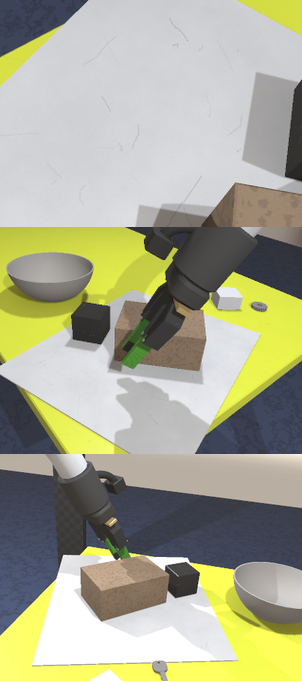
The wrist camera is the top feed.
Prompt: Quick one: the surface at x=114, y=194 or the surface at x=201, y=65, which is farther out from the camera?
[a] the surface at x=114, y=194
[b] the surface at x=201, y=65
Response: [b] the surface at x=201, y=65

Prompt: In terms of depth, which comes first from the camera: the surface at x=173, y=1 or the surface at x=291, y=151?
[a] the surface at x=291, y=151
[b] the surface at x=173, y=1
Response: [a] the surface at x=291, y=151

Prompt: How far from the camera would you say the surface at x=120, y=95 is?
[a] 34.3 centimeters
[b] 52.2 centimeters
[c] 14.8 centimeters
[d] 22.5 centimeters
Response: [d] 22.5 centimeters

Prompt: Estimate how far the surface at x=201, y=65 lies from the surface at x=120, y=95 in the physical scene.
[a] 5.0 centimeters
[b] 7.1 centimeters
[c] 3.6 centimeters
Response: [a] 5.0 centimeters

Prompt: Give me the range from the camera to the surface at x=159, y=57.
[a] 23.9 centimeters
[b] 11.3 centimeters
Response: [a] 23.9 centimeters

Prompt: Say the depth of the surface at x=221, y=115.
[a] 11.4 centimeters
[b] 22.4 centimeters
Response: [b] 22.4 centimeters

